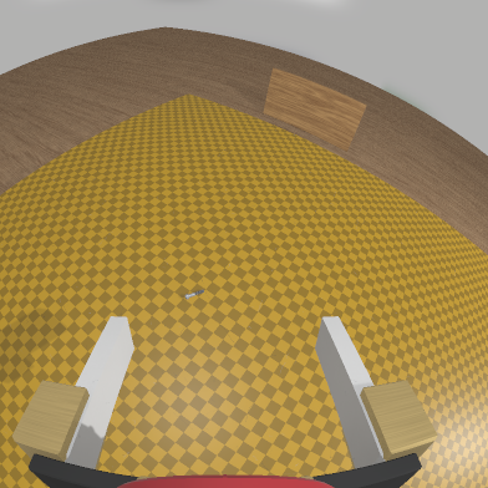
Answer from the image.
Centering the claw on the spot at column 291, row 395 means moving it six centimetres to the right and eleven centimetres down.
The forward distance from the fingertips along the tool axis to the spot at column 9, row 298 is nine centimetres.
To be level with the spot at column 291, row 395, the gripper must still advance five centimetres.
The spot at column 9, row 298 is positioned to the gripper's left.
